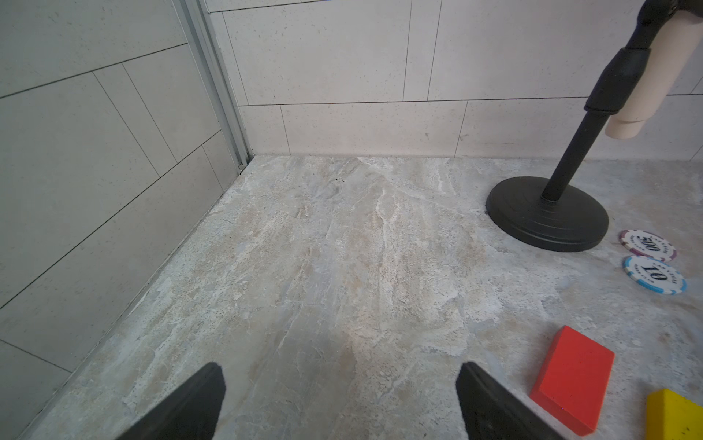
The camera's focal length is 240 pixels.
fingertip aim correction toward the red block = 15.4 cm right, 6.2 cm down.
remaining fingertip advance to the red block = 4.1 cm.
